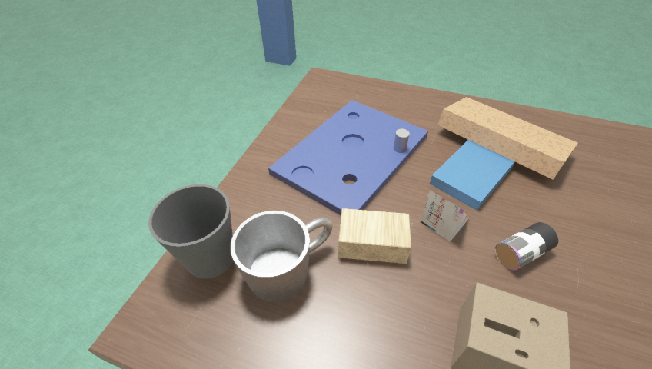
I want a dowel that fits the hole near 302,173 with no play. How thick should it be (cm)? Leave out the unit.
3.1
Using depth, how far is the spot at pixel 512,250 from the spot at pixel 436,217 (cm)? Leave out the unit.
8.7
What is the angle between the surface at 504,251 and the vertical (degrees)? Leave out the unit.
0
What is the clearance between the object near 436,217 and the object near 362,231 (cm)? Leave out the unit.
2.5
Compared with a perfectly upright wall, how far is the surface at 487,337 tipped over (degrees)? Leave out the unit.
90
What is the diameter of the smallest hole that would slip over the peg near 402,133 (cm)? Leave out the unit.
1.9
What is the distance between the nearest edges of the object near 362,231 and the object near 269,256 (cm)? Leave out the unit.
0.9
